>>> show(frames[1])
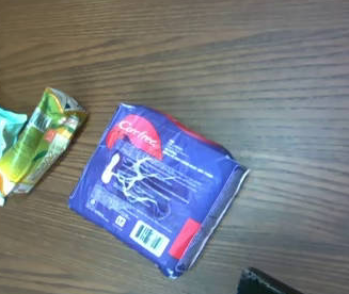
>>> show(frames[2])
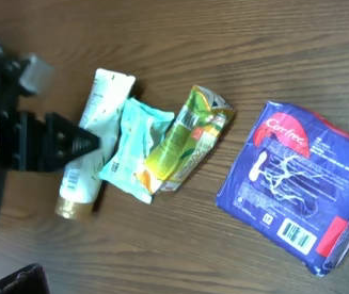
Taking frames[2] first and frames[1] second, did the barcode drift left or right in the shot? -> left
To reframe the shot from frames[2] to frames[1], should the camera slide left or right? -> right
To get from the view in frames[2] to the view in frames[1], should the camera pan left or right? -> right
